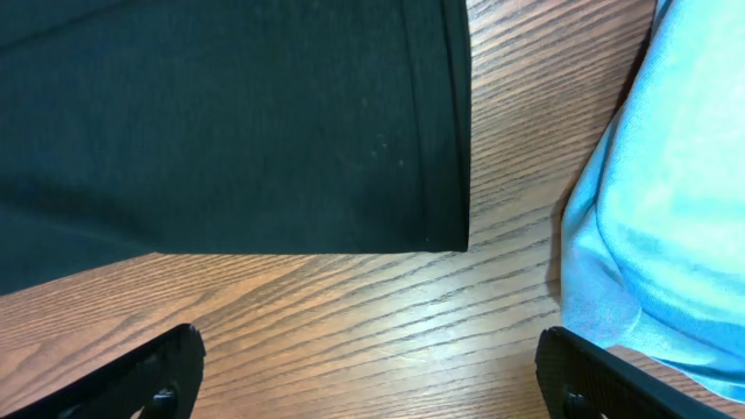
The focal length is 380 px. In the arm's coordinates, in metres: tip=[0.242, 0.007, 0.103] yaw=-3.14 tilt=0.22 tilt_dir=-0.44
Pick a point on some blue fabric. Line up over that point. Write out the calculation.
Blue fabric: at (653, 227)
Going straight down, the gripper lands at: (413, 206)
Error right in the picture ≈ 0.110 m
Error up in the picture ≈ 0.001 m
Picture right, in the arm's axes = (cos(yaw), sin(yaw)) = (cos(-3.14), sin(-3.14)) = (-1.000, -0.002)
Picture up, in the arm's axes = (-sin(yaw), cos(yaw)) = (0.002, -1.000)
Move = error right × picture right + error up × picture up = 0.110 × (-1.000, -0.002) + 0.001 × (0.002, -1.000) = (-0.110, -0.001) m
Target = tip + move = (0.242, 0.007) + (-0.110, -0.001) = (0.132, 0.006) m
Distance to move = √((-0.110)² + (-0.001)²) = 0.110 m
Lined up already (within 0.02 m)? 0.110 ≥ 0.02, so no
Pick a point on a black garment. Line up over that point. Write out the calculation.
Black garment: at (226, 126)
Going straight down, the gripper lands at: (413, 206)
Error right in the picture ≈ -0.106 m
Error up in the picture ≈ 0.038 m
Picture right, in the arm's axes = (cos(yaw), sin(yaw)) = (cos(-3.14), sin(-3.14)) = (-1.000, -0.002)
Picture up, in the arm's axes = (-sin(yaw), cos(yaw)) = (0.002, -1.000)
Move = error right × picture right + error up × picture up = -0.106 × (-1.000, -0.002) + 0.038 × (0.002, -1.000) = (0.106, -0.038) m
Target = tip + move = (0.242, 0.007) + (0.106, -0.038) = (0.348, -0.031) m
Distance to move = √(0.106² + (-0.038)²) = 0.113 m
Lined up already (within 0.02 m)? 0.113 ≥ 0.02, so no
